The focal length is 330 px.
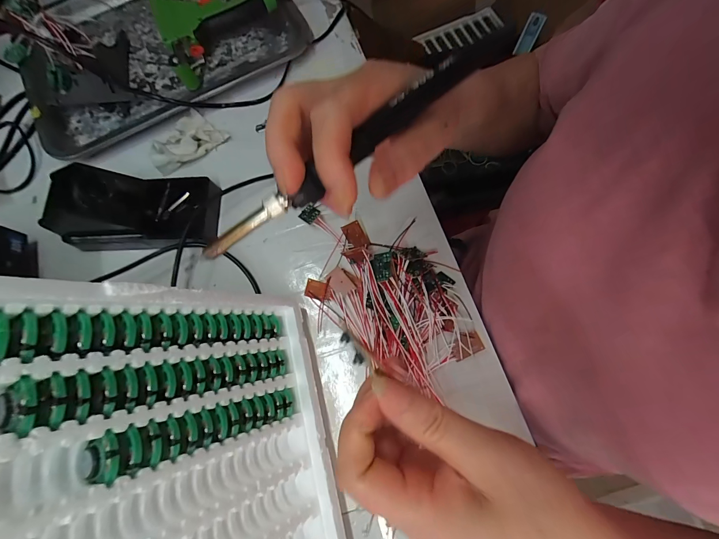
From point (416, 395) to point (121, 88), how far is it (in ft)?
1.555

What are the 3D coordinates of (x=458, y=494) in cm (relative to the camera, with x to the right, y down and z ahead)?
(4.4, 10.0, 14.5)

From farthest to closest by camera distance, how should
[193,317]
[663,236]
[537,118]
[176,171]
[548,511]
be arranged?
[176,171], [537,118], [193,317], [663,236], [548,511]

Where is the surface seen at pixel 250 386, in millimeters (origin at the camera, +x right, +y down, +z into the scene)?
(-83, 90, 250)

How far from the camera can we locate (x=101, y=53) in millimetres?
400

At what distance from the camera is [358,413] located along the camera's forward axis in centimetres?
15.6

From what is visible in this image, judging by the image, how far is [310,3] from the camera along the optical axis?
1.414 feet

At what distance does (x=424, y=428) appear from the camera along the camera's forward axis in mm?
153

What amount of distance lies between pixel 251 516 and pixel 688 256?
31.1cm

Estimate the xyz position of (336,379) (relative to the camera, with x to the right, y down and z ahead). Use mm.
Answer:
(-22, 104, 308)

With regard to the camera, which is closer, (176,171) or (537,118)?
(537,118)

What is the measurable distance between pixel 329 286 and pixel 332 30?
1.107ft

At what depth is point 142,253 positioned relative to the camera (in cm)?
35.3

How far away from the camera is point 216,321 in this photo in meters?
0.248

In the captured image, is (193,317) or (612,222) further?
(193,317)

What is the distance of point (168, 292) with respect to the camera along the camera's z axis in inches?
8.26

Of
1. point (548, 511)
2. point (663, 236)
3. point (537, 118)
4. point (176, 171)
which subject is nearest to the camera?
point (548, 511)

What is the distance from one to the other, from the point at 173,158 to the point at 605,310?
16.35 inches

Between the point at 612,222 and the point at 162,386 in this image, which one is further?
the point at 162,386

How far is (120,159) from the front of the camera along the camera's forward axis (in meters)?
0.382

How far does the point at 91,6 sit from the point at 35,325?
1.651ft

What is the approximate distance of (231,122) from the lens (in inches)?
15.62
